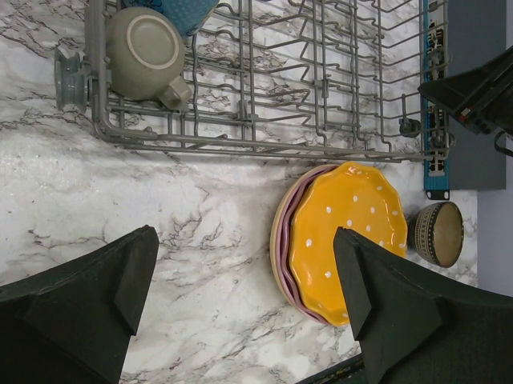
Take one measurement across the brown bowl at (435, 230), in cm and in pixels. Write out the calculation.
Actual span ~ 10.0 cm
Opposite edges: (436, 203), (436, 264)
Span in pixels = 264 - 203 = 61 px
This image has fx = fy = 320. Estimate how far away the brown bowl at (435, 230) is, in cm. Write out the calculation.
Depth = focal length * actual span / span in pixels = 320 * 10.0 / 61 = 52.5 cm
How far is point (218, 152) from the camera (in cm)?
30.8
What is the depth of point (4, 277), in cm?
23.7
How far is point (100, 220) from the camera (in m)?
0.276
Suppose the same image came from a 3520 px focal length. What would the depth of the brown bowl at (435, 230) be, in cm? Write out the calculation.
Depth = focal length * actual span / span in pixels = 3520 * 10.0 / 61 = 577.0 cm
